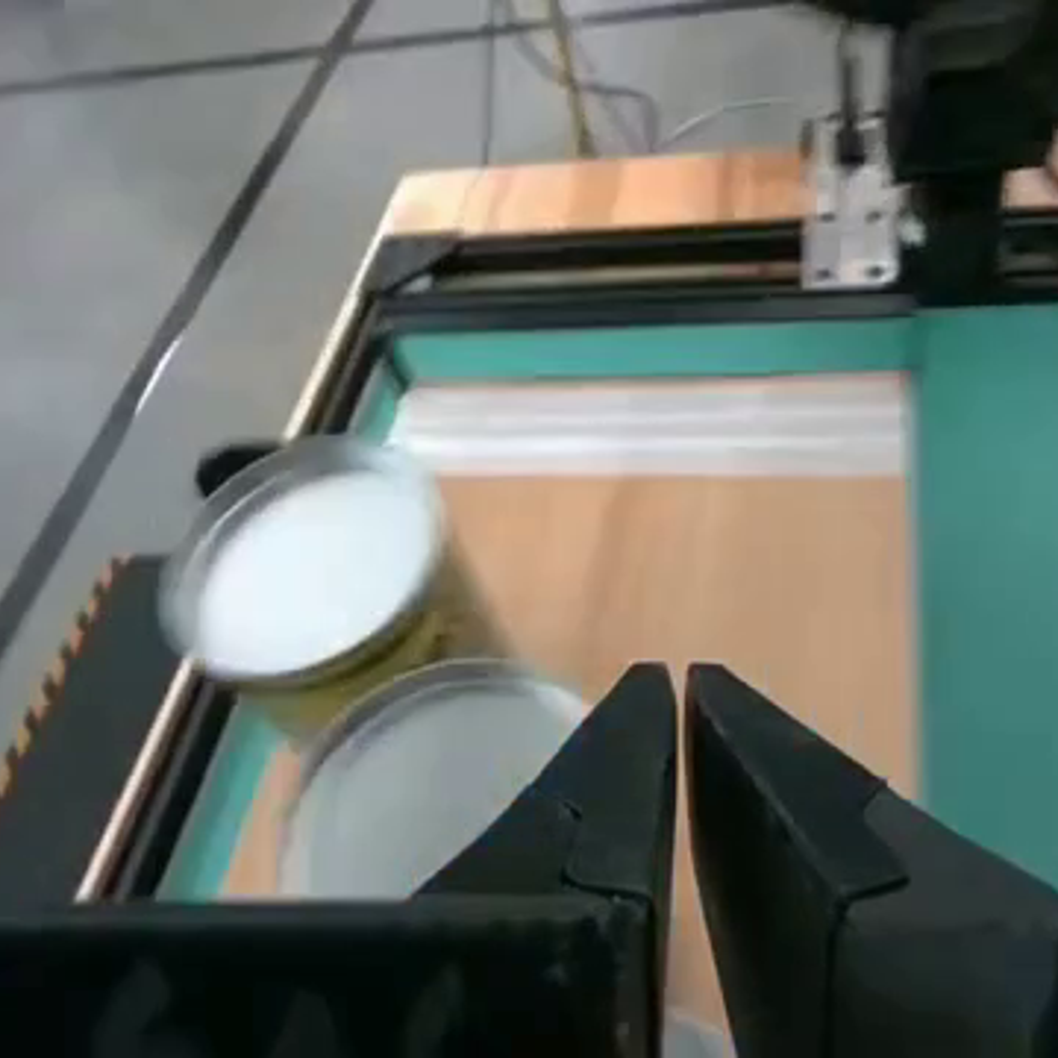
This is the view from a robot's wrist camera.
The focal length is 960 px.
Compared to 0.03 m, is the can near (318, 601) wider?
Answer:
Yes
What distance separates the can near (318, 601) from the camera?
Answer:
About 21.0 cm
